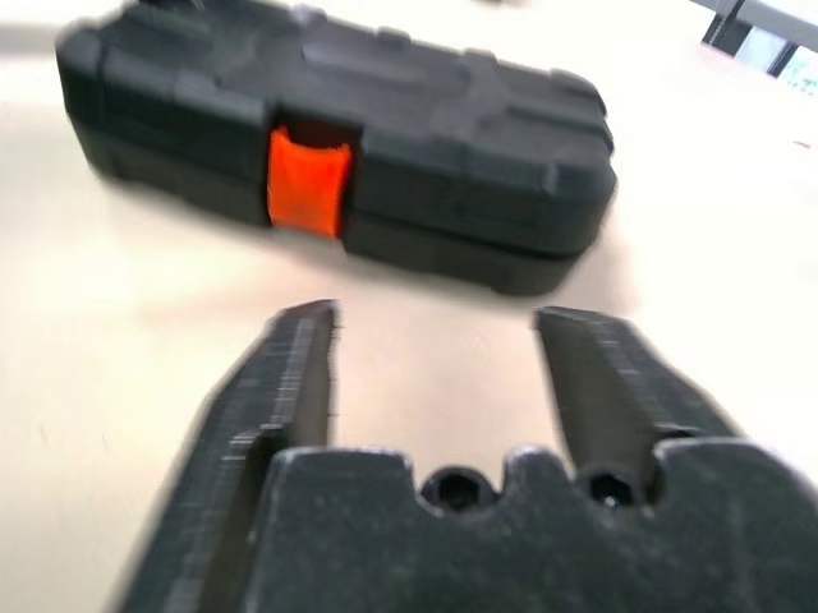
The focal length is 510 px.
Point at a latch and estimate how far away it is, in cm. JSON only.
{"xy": [309, 179], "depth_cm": 19.1}
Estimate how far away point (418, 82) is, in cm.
21.7
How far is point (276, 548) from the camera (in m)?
0.054
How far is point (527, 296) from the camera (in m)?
0.224
